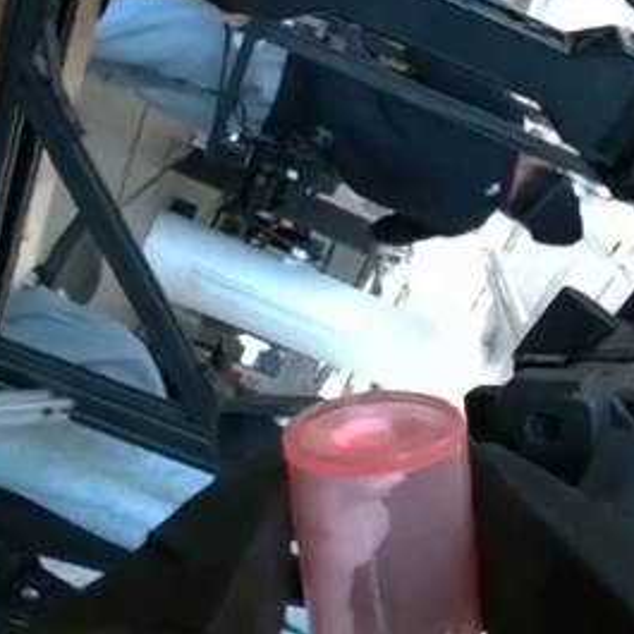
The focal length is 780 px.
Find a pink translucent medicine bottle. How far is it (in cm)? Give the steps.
Position in the image: (376, 446)
Edges: (306, 591), (475, 575)
Size in the image = √((475 - 306)² + (591 - 575)²) = 170 px
Physical size ≈ 2.1 cm
Depth = focal length × physical size / size in the image = 780 × 2.1 / 170 = 9.6 cm
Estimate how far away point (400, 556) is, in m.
0.092
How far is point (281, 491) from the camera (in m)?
0.089
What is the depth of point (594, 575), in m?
0.069
